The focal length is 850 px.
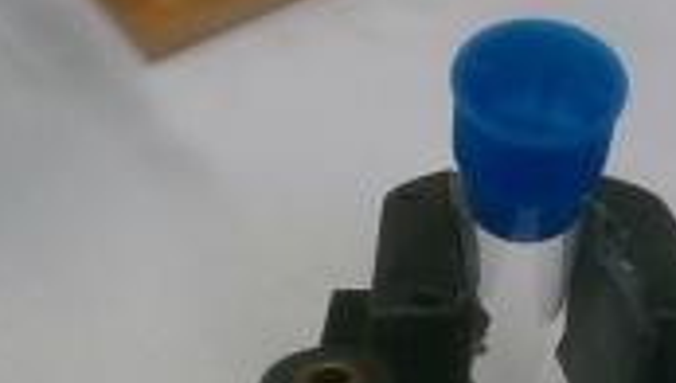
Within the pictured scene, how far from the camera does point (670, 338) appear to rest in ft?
0.233

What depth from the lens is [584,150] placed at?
0.065 metres

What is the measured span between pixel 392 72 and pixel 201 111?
0.227 feet

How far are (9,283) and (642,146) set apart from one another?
0.206 m

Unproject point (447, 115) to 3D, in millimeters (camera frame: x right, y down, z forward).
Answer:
(39, -27, 297)

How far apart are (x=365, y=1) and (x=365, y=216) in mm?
107

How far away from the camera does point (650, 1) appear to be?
33.7cm

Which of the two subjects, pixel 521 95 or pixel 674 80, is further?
pixel 674 80

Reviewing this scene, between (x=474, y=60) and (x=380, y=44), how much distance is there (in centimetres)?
25.5

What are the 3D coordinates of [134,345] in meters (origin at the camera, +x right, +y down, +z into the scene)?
(-0.055, 0.042, 0.240)

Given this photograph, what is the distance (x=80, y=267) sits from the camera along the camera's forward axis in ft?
0.841

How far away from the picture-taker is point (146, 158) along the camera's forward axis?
283 millimetres

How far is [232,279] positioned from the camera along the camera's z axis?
0.253m

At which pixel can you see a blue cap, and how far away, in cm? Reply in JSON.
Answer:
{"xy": [541, 127], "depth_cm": 6.9}

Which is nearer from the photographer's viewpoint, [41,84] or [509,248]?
[509,248]

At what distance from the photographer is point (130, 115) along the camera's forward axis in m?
0.296

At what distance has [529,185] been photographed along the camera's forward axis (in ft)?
0.226

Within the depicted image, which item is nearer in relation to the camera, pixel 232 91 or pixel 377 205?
pixel 377 205
